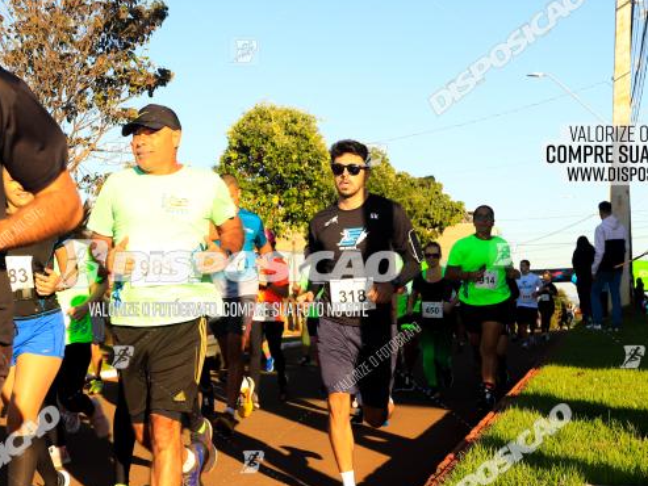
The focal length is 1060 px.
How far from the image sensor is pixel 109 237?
615cm

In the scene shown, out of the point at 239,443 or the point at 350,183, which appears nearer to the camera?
the point at 350,183

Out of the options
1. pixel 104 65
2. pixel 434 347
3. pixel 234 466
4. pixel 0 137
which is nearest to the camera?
pixel 0 137

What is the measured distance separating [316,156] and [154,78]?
34.4m

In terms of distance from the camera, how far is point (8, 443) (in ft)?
19.9

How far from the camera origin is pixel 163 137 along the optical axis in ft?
19.9

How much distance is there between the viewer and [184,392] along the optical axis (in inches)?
229

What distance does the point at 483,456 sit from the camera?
6.68 m

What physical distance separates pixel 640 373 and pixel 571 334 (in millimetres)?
9545

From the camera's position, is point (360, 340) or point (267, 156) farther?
point (267, 156)

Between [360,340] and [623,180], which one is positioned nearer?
[360,340]

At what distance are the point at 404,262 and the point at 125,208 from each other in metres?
2.18

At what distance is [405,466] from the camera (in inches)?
333

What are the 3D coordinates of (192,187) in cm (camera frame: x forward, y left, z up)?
(605, 75, 32)

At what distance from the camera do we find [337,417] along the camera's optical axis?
6.77 m

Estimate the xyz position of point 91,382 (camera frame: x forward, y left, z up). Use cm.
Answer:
(1237, 275, -166)

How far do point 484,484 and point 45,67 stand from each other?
20344 mm

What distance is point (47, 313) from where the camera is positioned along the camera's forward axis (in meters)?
6.43

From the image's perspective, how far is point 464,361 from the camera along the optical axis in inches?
751

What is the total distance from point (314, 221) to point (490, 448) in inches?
77.7

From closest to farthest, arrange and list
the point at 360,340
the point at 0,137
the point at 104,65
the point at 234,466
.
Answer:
the point at 0,137 → the point at 360,340 → the point at 234,466 → the point at 104,65

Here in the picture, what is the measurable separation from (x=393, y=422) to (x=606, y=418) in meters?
2.81

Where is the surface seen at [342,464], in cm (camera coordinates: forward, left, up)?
(681, -12, -143)
